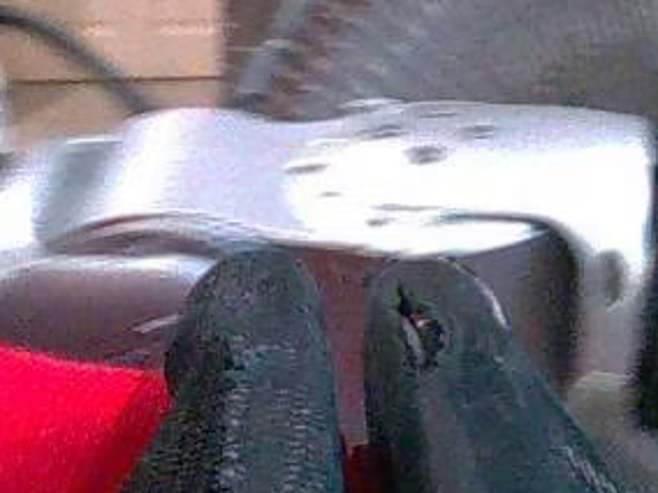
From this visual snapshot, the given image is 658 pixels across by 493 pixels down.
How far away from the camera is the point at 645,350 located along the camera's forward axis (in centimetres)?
16.0

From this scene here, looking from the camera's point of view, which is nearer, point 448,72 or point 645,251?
point 645,251

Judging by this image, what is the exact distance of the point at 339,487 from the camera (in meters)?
0.064

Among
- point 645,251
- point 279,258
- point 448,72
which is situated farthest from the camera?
point 448,72

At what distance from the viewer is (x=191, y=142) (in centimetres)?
19.1

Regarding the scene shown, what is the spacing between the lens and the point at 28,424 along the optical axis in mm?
115

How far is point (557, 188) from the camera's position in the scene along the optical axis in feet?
0.523

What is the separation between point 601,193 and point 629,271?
0.046 ft

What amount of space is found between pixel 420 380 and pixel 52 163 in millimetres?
143

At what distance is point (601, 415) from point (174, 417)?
0.381 feet

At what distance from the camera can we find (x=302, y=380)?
0.231 feet

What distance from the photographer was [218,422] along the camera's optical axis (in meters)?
0.065

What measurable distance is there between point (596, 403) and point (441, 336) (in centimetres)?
9.7

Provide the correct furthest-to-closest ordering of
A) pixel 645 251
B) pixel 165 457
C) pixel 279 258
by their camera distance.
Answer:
pixel 645 251, pixel 279 258, pixel 165 457

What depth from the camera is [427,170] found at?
0.169 m

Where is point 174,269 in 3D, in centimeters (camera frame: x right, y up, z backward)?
(-2.8, -0.4, -16.6)

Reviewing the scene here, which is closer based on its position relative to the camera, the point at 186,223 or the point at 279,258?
the point at 279,258

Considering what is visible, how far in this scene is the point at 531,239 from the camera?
0.155 m

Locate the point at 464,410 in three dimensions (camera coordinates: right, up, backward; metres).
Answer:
(0.010, -0.012, -0.068)

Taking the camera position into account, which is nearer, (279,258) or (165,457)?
(165,457)

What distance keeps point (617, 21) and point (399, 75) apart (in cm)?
7.1

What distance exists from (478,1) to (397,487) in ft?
0.828

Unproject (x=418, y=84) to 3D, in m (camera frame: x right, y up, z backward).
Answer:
(0.029, 0.053, -0.307)
